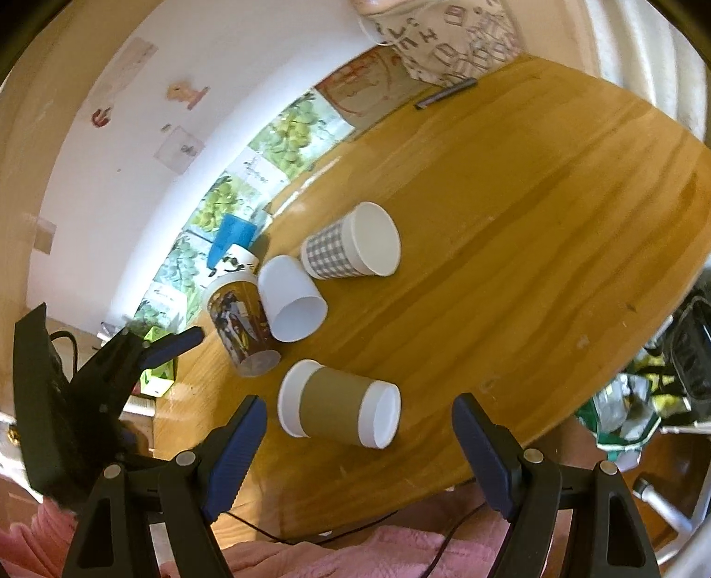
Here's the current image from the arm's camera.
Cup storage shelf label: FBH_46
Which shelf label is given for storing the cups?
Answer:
The cups go on the shelf labelled FBH_46.
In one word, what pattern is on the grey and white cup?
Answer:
Checked
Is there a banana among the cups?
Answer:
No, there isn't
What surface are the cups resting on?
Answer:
A wooden table
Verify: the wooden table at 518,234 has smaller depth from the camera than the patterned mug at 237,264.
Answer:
Yes.
